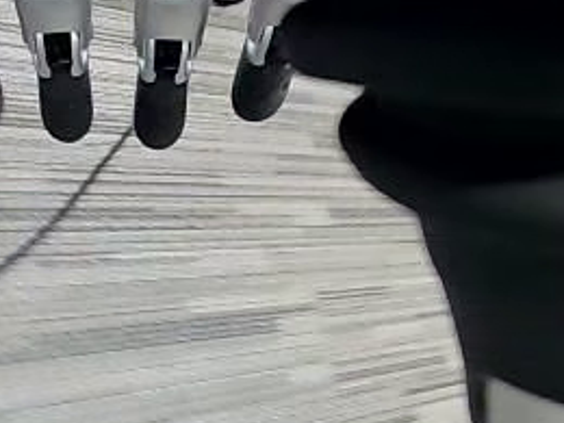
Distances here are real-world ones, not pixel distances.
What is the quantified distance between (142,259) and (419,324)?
1.565 ft

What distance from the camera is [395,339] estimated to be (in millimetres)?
1003

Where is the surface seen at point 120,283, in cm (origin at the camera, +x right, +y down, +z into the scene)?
(-17.4, 7.8, 71.4)

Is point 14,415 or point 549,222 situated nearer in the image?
point 549,222

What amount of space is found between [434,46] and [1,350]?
633mm

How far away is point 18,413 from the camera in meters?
0.609

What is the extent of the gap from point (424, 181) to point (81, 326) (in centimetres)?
64.9

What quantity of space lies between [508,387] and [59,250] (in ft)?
2.108

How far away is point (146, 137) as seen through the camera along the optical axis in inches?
7.77

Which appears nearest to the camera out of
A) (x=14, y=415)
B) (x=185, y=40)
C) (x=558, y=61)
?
(x=558, y=61)

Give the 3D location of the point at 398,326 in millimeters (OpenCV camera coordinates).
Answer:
(156, 163, 1015)

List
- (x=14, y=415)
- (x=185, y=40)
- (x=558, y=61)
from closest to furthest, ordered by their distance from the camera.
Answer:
(x=558, y=61) < (x=185, y=40) < (x=14, y=415)

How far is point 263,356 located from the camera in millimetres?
826

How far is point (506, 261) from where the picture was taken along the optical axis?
7.2 cm

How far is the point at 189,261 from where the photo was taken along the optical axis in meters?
0.783

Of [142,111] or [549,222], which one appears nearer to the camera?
[549,222]

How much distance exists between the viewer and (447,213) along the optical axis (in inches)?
2.86

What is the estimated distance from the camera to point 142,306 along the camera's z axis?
0.725 metres

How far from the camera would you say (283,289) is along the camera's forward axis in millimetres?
875

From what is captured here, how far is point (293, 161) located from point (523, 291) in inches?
34.34

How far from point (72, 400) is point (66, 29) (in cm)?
57.6

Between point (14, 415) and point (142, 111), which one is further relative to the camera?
point (14, 415)

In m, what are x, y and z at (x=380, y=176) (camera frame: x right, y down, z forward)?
(0.011, -0.004, 0.081)
